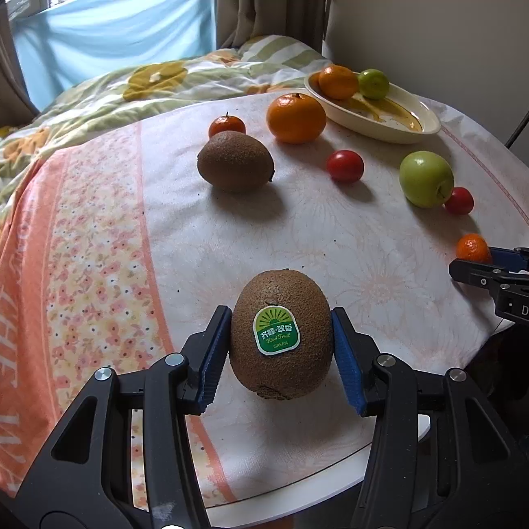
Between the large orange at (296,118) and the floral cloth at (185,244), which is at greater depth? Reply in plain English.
Of the large orange at (296,118) and the floral cloth at (185,244), the more distant from the viewpoint is the large orange.
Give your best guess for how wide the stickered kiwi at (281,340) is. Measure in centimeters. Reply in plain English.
For the stickered kiwi at (281,340), the width is 4.2 cm.
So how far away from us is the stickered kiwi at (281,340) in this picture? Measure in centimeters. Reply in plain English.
The stickered kiwi at (281,340) lies at roughly 9.2 cm from the camera.
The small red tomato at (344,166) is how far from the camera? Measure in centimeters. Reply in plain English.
The depth of the small red tomato at (344,166) is 20.1 cm.
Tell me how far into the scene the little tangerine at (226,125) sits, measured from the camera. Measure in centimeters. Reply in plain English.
The range from the camera to the little tangerine at (226,125) is 21.3 cm.
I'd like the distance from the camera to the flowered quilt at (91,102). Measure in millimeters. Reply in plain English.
The flowered quilt at (91,102) appears at a camera distance of 629 mm.
